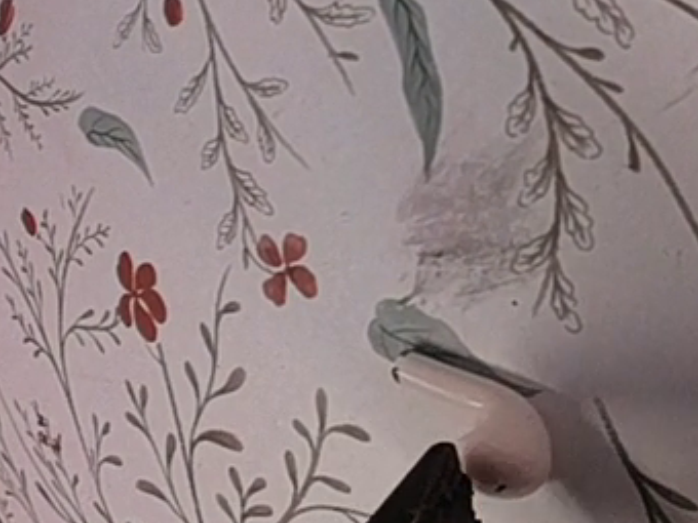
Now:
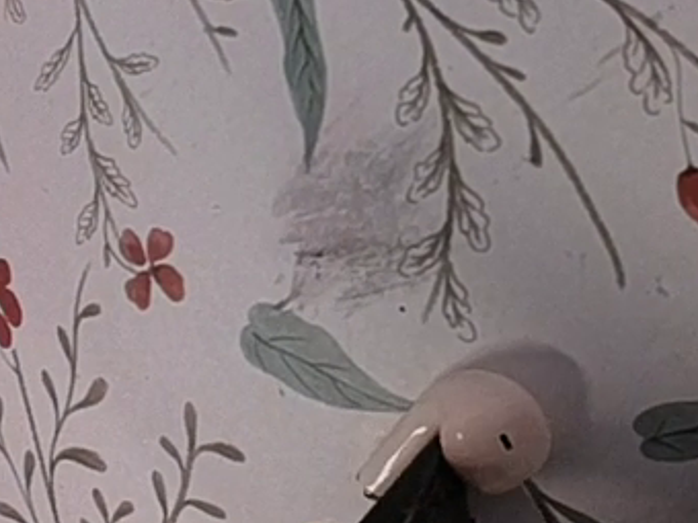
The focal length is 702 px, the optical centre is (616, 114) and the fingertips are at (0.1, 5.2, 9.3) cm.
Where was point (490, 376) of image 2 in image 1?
[593, 364]
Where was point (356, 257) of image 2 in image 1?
[472, 256]
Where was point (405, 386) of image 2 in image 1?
[516, 373]
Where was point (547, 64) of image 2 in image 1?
[642, 77]
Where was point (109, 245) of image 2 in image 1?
[248, 249]
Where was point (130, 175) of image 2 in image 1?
[266, 186]
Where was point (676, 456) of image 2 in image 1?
out of view
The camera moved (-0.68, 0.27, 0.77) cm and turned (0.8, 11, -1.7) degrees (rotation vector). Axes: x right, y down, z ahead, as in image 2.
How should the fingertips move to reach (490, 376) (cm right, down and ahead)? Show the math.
Match in image 1: (593, 364)
Lens distortion: too large to triangulate
Estimated depth ≈ 9.6 cm
Right of the camera ≈ -1.8 cm
Down from the camera ≈ 3.8 cm
Offset = (right, down, depth) - fingertips = (-1.8, 3.8, 9.6) - (0.1, 5.2, 9.3) = (-1.9, -1.4, 0.3) cm
Between the fingers? maybe
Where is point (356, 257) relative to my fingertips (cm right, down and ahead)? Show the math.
Match in image 1: (472, 256)
Lens distortion: too large to triangulate
Estimated depth ≈ 9.8 cm
Right of the camera ≈ -3.9 cm
Down from the camera ≈ 2.1 cm
Offset = (right, down, depth) - fingertips = (-3.9, 2.1, 9.8) - (0.1, 5.2, 9.3) = (-4.0, -3.1, 0.5) cm
Between the fingers? no
